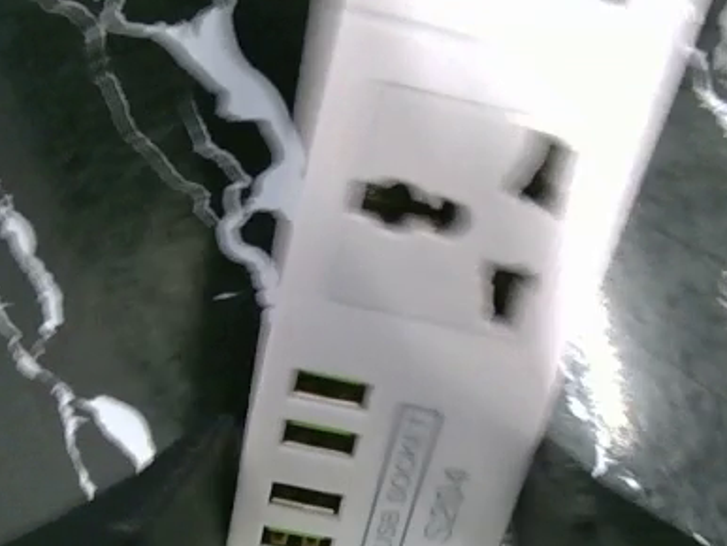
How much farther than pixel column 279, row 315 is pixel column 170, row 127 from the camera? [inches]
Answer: 1.0 in.
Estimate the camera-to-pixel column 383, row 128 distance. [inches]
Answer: 4.2 in.
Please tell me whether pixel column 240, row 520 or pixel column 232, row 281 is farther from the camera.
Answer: Pixel column 232, row 281.
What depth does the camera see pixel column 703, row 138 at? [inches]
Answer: 5.4 in.
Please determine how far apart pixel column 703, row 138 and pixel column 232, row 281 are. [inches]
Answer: 3.7 in.
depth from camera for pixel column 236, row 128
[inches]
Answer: 5.5 in.
